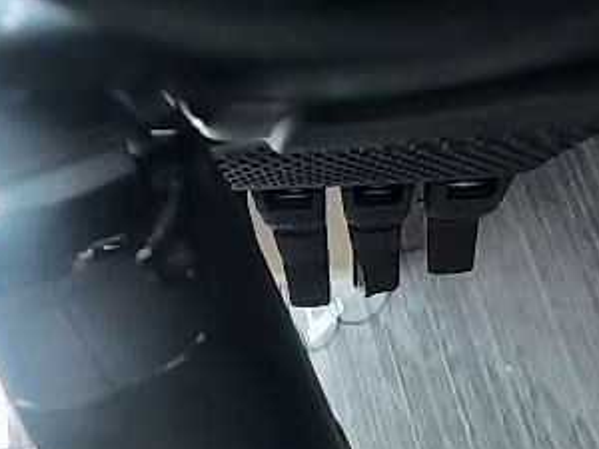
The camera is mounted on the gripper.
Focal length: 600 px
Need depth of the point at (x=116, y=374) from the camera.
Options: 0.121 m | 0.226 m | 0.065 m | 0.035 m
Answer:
0.065 m
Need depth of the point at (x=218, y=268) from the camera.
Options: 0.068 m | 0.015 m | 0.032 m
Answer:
0.068 m
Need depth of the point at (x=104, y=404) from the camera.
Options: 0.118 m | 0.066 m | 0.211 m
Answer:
0.066 m
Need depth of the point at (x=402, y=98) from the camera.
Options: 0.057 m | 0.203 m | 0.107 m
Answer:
0.057 m
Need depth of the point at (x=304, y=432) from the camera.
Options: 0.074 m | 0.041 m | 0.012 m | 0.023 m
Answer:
0.074 m
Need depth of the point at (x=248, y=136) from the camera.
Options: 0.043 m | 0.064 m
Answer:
0.064 m
